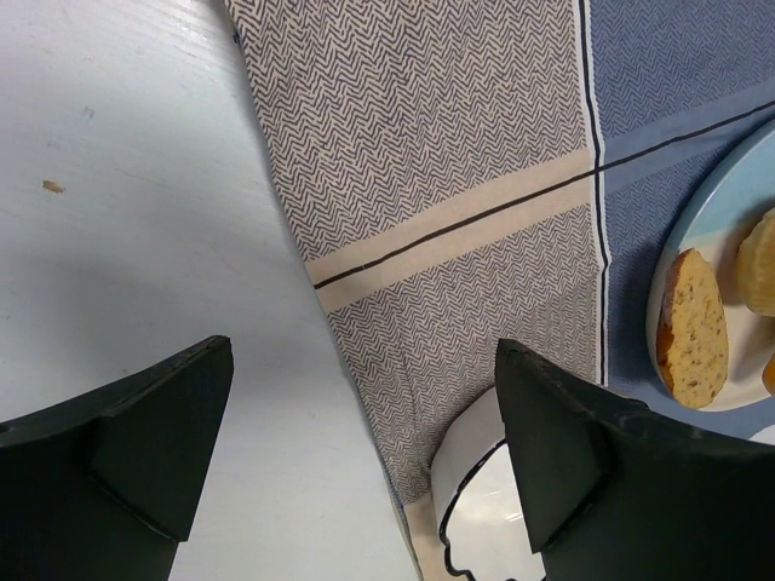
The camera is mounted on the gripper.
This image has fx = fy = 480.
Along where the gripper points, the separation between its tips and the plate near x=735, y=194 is thirteen centimetres.
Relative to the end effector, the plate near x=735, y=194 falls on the right.
